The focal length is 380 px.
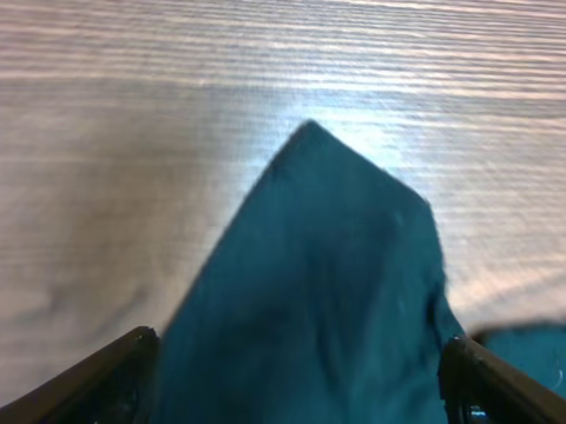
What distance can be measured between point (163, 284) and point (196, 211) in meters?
0.036

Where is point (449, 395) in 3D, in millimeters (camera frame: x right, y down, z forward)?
(39, 43, 88)

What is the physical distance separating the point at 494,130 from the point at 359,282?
10.7 centimetres

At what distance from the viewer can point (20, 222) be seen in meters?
0.167

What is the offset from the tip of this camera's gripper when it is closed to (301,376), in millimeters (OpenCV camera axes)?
(5, 45, 87)

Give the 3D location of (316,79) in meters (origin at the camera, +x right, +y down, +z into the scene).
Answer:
(0.016, -0.063, 0.182)

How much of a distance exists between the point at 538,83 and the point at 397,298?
5.43 inches

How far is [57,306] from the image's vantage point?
0.554 feet

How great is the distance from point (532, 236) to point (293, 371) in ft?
0.473

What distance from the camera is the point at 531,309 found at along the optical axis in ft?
0.648

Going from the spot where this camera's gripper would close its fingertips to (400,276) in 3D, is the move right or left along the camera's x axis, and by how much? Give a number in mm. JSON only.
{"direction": "right", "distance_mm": 54}

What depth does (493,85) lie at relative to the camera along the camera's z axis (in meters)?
0.194

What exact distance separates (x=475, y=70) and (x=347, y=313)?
14.1cm

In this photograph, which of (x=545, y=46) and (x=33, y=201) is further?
(x=545, y=46)

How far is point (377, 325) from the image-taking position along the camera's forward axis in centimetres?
18.7

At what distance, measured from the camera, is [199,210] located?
0.176 metres

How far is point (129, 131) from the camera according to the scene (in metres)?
0.172

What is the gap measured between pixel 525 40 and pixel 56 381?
24.3 centimetres

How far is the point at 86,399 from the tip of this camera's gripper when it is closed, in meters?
0.047

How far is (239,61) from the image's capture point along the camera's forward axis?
0.178 m

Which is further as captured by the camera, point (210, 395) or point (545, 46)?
point (545, 46)

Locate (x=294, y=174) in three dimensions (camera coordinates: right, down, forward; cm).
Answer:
(0.5, -1.7, 18.1)

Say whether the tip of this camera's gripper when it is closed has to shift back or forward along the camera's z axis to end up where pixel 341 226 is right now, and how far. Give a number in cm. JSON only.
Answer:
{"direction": "forward", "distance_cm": 8.9}

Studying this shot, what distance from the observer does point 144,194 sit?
6.81 inches

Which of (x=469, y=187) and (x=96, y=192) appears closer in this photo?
(x=96, y=192)
